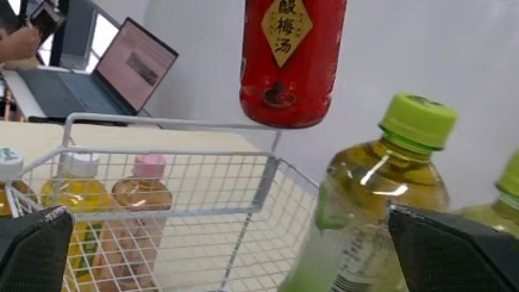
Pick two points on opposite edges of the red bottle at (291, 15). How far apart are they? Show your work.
True size ≈ 4.5 cm
Edge pixels: (246, 13), (343, 19)
Apparent size = √((343 - 246)² + (19 - 13)²) = 97 px
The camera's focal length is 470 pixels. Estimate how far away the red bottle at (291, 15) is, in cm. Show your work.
Distance = focal length × true size / apparent size = 470 × 4.5 / 97 = 21.8 cm
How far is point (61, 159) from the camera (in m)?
0.297
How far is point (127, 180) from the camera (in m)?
0.407
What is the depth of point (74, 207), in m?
0.382
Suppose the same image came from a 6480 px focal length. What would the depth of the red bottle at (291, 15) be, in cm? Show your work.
Distance = focal length × true size / apparent size = 6480 × 4.5 / 97 = 300.6 cm
